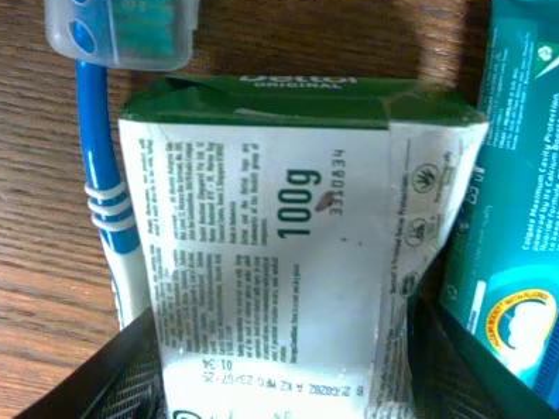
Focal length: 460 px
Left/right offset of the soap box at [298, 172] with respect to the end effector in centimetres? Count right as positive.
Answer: +0.4
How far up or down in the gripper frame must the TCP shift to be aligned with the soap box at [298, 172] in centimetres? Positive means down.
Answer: -4.3
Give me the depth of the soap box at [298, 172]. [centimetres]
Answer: 6.4
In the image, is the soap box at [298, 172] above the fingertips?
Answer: yes
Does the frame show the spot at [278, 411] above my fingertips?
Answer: no
